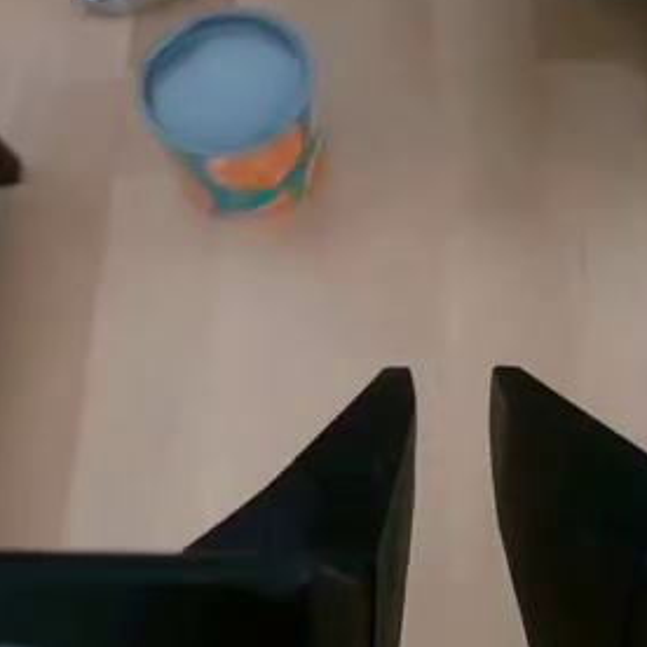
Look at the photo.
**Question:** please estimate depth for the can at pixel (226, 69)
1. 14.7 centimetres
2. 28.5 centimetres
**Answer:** 2

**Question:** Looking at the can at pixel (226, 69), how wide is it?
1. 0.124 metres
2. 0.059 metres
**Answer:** 2

